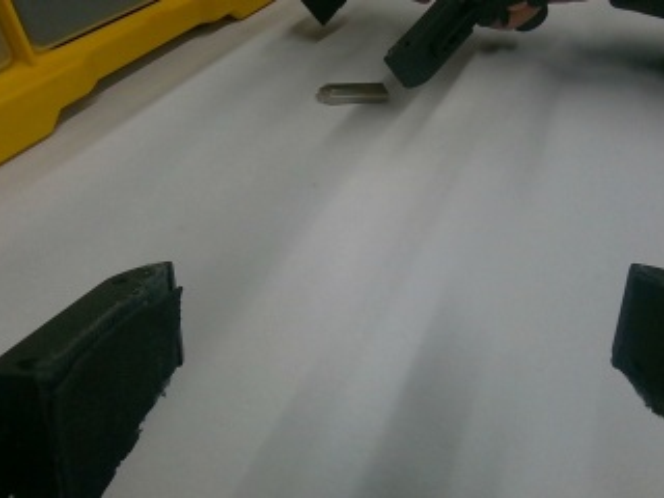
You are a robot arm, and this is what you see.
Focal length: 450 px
depth to the spot at pixel [660, 21] = 14.2 in
true distance the spot at pixel [156, 372] to the spot at pixel [660, 21] = 18.4 in
the spot at pixel [546, 420] range from camera = 5.7 in
real distance the spot at pixel [395, 148] to the spot at pixel [335, 156] = 1.3 in
camera-nearest of the spot at pixel [206, 389] and the spot at pixel [156, 372] = The spot at pixel [156, 372]
depth at the spot at pixel [395, 148] = 8.9 in
line length the spot at pixel [546, 420] to the spot at pixel [378, 202] = 4.3 in
camera depth of the spot at pixel [378, 202] = 8.0 in
